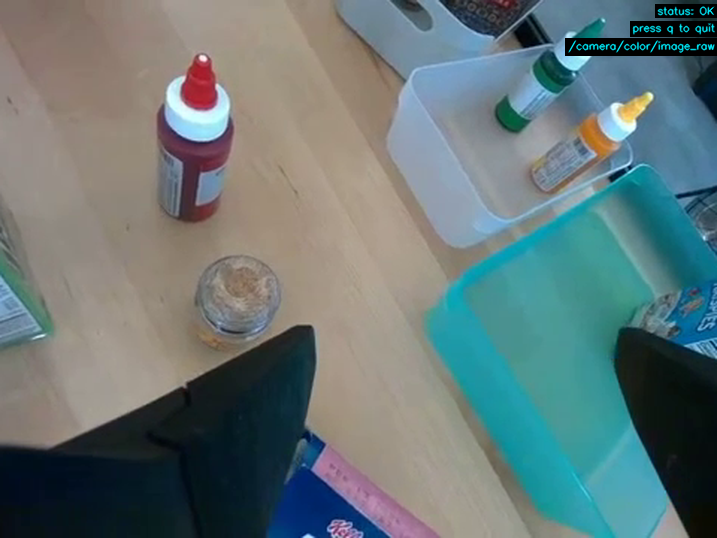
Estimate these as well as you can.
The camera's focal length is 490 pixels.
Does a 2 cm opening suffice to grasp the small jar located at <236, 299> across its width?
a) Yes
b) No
b
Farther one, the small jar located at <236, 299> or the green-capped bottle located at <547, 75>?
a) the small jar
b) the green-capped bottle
b
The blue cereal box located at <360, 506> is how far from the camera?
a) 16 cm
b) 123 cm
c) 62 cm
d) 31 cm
a
